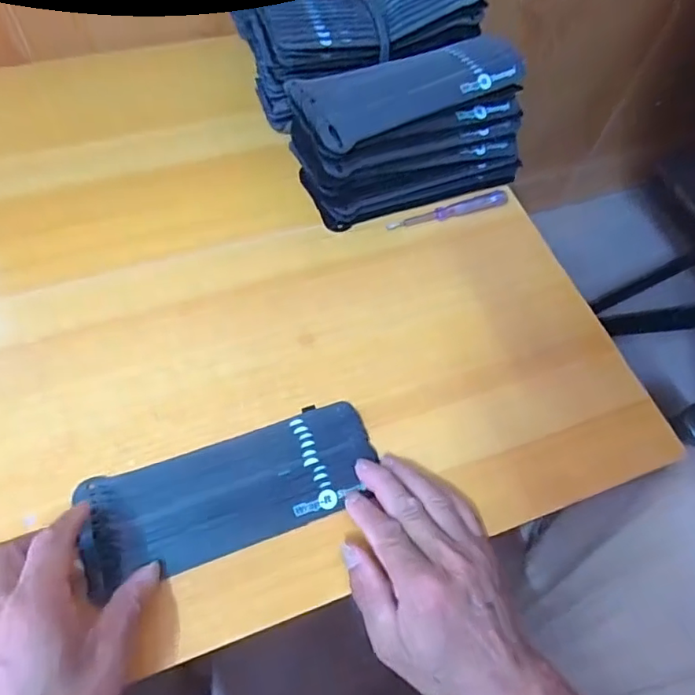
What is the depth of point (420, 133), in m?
0.437
